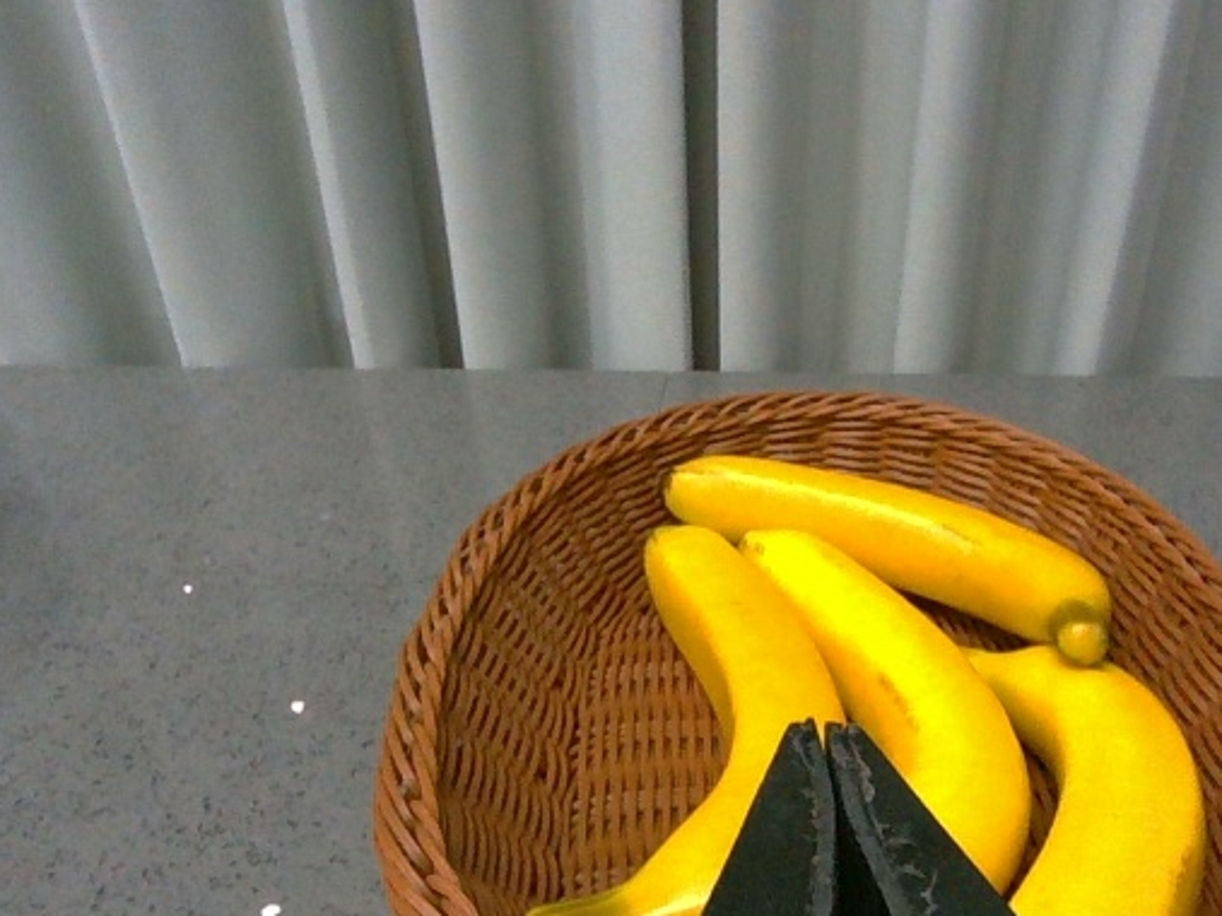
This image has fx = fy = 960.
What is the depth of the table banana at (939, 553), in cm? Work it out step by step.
Physical size ≈ 17.7 cm
Edge pixels: (686, 463), (1110, 614)
Size in the image = √((1110 - 686)² + (614 - 463)²) = 450 px
Depth = focal length × physical size / size in the image = 960 × 17.7 / 450 = 37.8 cm
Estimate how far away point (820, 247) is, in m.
0.62
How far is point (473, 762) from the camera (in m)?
0.28
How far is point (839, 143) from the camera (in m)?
0.59
